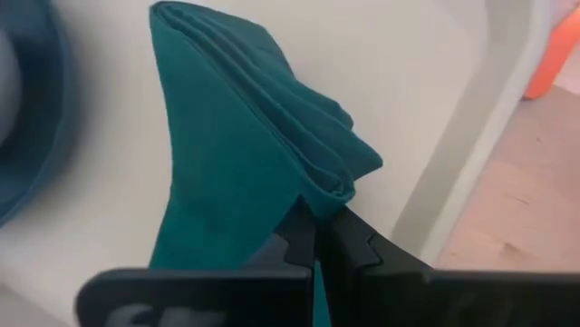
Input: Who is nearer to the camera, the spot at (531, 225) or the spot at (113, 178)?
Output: spot at (531, 225)
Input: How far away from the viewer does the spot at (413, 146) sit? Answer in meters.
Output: 0.176
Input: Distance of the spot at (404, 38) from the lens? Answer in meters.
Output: 0.184
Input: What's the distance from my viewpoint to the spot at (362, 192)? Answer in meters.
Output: 0.177
